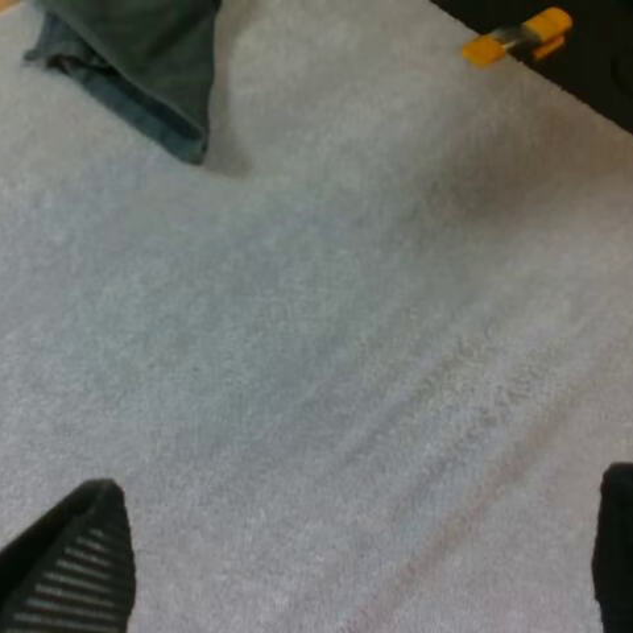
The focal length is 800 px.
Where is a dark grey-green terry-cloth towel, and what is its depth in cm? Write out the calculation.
Position in the image: (140, 53)
Edge pixels: (61, 70), (211, 82)
Apparent size = √((211 - 61)² + (82 - 70)²) = 150 px
Actual size ≈ 11.0 cm
Depth = focal length · actual size / apparent size = 800 · 11.0 / 150 = 58.7 cm
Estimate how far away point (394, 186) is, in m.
0.594
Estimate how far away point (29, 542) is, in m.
0.082
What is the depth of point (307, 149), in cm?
60.1
